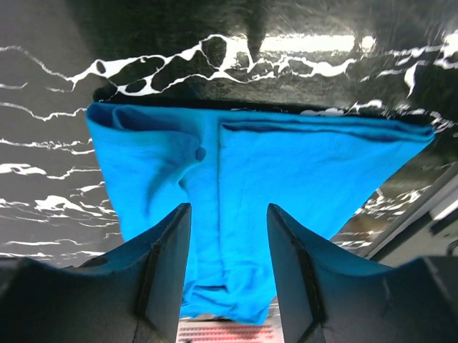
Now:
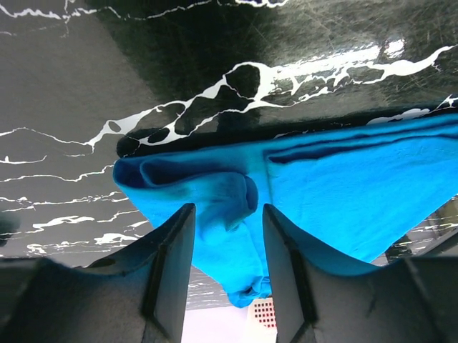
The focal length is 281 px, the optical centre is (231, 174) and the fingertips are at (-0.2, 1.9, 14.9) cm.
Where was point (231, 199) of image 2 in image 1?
[183, 162]
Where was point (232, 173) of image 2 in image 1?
[190, 135]
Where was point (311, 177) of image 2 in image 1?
[253, 155]
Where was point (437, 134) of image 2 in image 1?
[347, 131]
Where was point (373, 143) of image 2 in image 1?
[303, 129]
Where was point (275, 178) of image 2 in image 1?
[225, 148]
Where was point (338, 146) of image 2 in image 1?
[276, 126]
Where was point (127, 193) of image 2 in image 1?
[94, 133]
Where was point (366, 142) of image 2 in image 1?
[297, 127]
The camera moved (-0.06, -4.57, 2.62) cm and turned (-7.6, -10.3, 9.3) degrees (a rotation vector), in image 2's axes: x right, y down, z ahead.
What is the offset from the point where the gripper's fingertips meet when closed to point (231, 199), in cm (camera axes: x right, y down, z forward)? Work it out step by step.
In image 1: (183, 162)
Lens distortion: small
Corrected for the turn = (183, 162) rotated by (7.6, 10.3, -9.3) degrees = (229, 129)
Disparity in y = 129 - 199 = -70 px
Pixels from centre = 129 - 174 = -45 px
Depth = (focal length · move down - pixels from centre · move ahead) / disparity = (281 · (-4.57) - (-45) · 2.62) / (-70) = (-1284.17 - (-117.9)) / (-70) = -1166.27 / (-70) = 16.7 cm
Right of the camera = (x - centre x) · depth / focal length = (231 - 231) · 16.7 / 281 = 0.0 cm
Down from the camera = (y - centre y) · depth / focal length = (199 - 174) · 16.7 / 281 = 1.5 cm
Offset = (right, down, depth) - fingertips = (0.0, 1.5, 16.7) - (-0.2, 1.9, 14.9) = (0.2, -0.4, 1.8) cm
If I closed now, would that point be between the fingertips? maybe
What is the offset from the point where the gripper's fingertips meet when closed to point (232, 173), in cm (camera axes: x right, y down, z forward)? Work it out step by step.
In image 1: (190, 135)
Lens distortion: small
Corrected for the turn = (190, 135) rotated by (7.6, 10.3, -9.3) degrees = (231, 100)
Disparity in y = 100 - 173 = -73 px
Pixels from centre = 100 - 174 = -74 px
Depth = (focal length · move down - pixels from centre · move ahead) / disparity = (281 · (-4.57) - (-74) · 2.62) / (-73) = (-1284.17 - (-193.88)) / (-73) = -1090.29 / (-73) = 14.9 cm
Right of the camera = (x - centre x) · depth / focal length = (232 - 231) · 14.9 / 281 = 0.1 cm
Down from the camera = (y - centre y) · depth / focal length = (173 - 174) · 14.9 / 281 = -0.1 cm
Offset = (right, down, depth) - fingertips = (0.1, -0.1, 14.9) - (-0.2, 1.9, 14.9) = (0.3, -2.0, 0.0) cm
If I closed now, would that point be between the fingertips? no
